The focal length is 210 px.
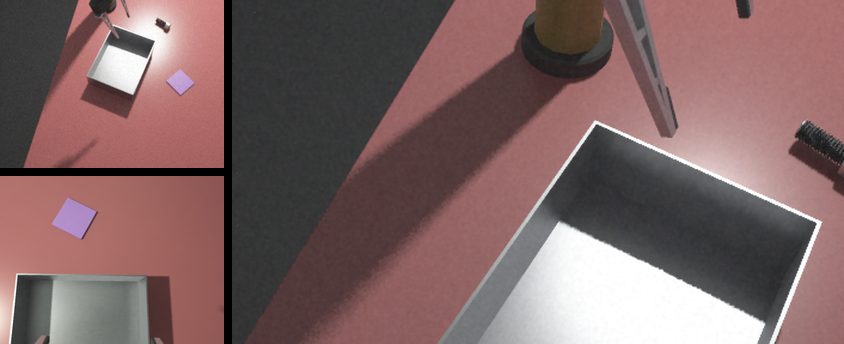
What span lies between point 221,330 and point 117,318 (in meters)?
0.226

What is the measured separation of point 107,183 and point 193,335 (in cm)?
40.2

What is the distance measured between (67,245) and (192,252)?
0.291 meters

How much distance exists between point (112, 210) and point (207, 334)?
1.142 ft

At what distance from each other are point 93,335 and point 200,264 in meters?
0.288

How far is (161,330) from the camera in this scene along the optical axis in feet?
1.470

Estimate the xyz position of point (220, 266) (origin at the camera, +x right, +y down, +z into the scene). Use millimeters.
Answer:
(249, 14, 492)

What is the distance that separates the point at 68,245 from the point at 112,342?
0.230m

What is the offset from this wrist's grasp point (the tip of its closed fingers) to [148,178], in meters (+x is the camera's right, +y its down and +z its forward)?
(0.100, -0.260, 0.384)

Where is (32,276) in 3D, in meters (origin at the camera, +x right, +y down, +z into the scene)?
(-0.154, 0.033, 0.403)

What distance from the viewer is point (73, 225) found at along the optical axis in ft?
1.575

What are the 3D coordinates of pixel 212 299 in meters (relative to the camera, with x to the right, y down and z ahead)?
(0.223, 0.087, 0.472)

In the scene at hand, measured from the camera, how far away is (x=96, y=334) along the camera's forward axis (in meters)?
0.432

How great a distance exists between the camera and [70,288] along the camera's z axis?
0.449 metres

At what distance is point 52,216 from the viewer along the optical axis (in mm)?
487

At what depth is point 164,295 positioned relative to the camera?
46.6 centimetres

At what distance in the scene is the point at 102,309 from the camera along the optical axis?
44.5 cm

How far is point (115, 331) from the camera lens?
0.437 metres

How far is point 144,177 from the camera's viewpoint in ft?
1.740
